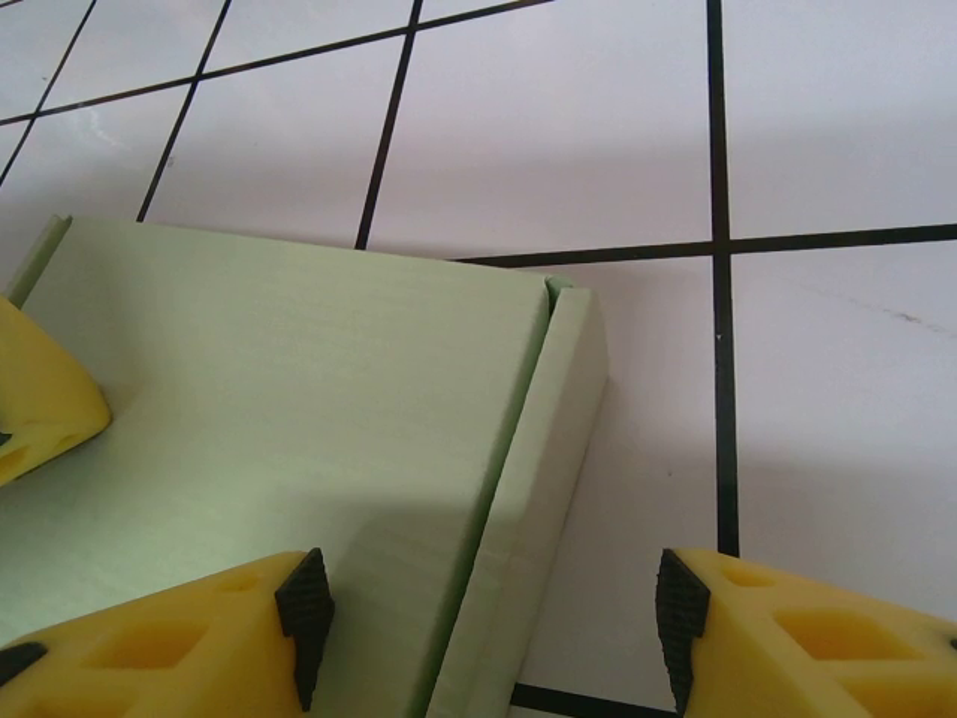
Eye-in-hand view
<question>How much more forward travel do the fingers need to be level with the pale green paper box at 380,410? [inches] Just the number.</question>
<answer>0.9</answer>
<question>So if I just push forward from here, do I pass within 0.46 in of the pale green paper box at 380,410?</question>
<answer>No.</answer>
